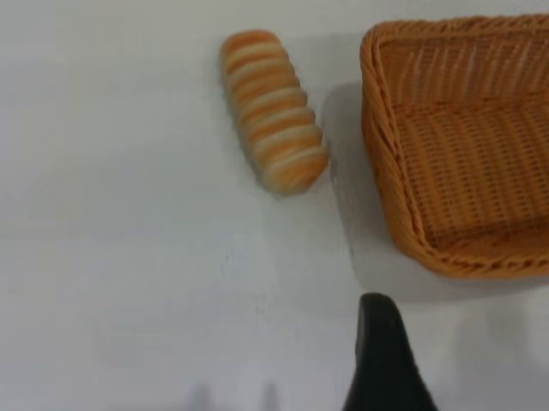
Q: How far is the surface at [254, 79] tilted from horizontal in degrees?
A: approximately 18°
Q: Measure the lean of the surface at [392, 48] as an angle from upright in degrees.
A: approximately 11°
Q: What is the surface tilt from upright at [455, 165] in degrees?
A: approximately 88°
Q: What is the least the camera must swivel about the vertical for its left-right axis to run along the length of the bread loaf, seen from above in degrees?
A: approximately 72°
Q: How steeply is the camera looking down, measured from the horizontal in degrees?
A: approximately 67°
